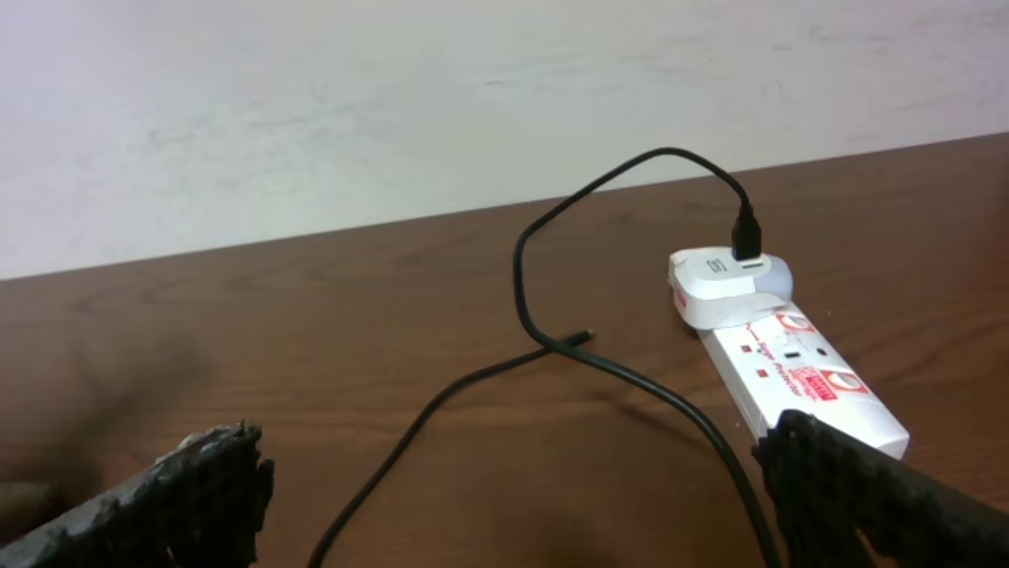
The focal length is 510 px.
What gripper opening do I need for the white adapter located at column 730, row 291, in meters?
0.050 m
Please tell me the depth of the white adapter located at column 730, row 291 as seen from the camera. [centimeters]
31.6 cm
